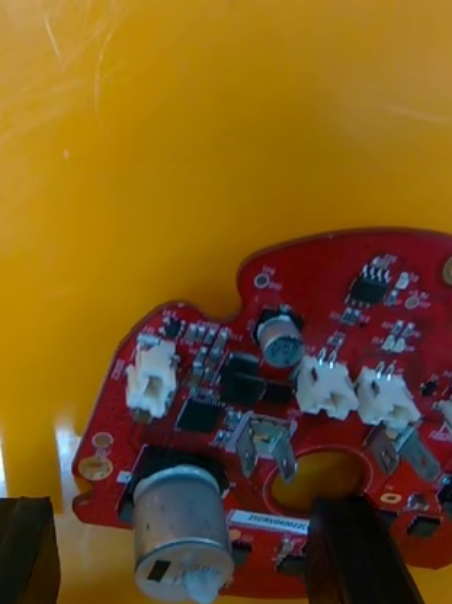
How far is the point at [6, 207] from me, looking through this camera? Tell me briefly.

It's roughly 3.4 inches from the lens.

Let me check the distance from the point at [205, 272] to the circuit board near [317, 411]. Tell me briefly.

~1.1 inches

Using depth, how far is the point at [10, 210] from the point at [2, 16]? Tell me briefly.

~1.1 inches

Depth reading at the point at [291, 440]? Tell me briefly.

About 4.1 inches.

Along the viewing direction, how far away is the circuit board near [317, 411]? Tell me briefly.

Depth: 3.6 inches.

